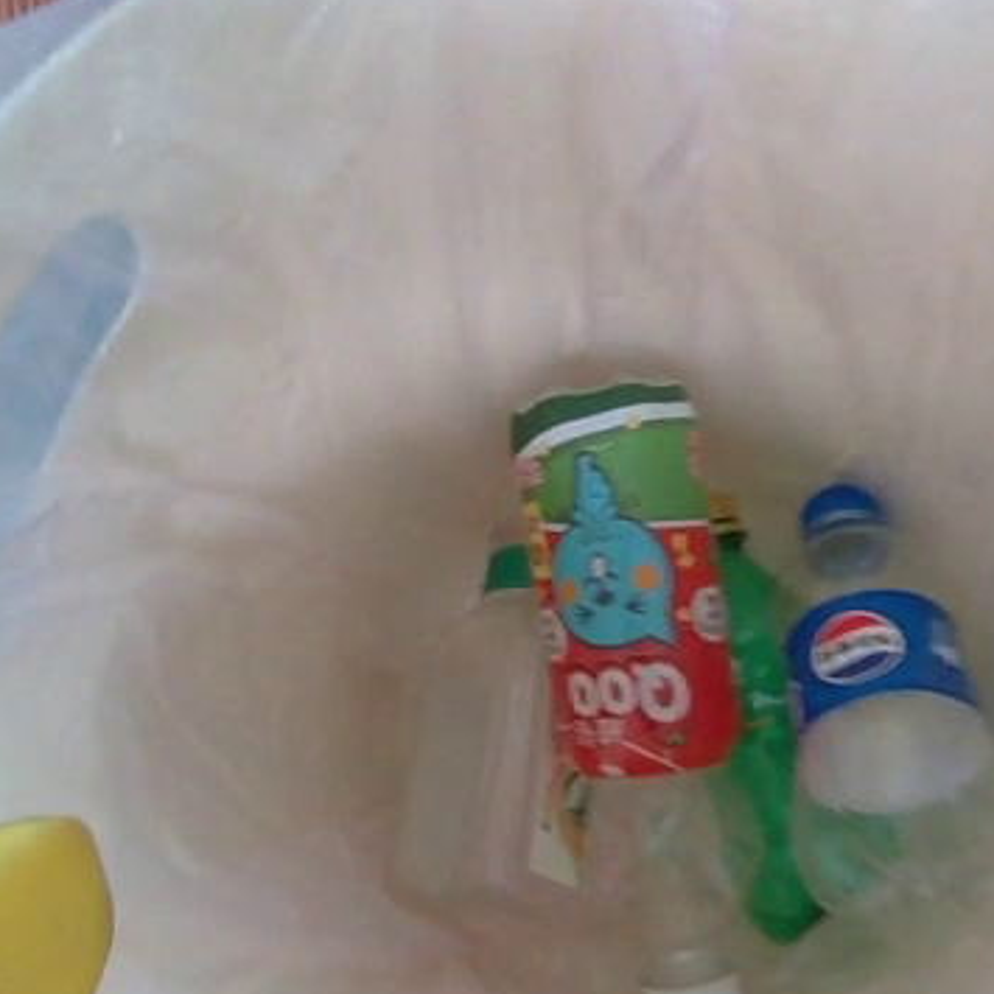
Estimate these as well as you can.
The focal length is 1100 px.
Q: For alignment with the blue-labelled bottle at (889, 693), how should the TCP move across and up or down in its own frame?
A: 0.068 m right, 0.125 m down
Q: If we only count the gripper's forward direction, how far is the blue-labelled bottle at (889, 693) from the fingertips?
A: 0.183 m
